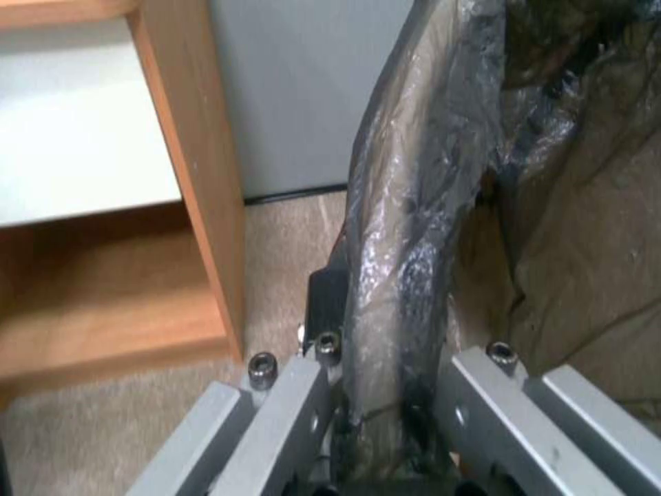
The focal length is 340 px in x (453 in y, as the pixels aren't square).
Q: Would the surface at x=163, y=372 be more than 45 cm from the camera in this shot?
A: yes
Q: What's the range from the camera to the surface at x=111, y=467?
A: approx. 48.8 cm
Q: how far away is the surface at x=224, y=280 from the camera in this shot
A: approx. 47.9 cm
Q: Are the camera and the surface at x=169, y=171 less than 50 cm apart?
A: yes
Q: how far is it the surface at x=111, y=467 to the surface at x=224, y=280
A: approx. 26.5 cm
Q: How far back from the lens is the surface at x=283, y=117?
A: approx. 66.9 cm
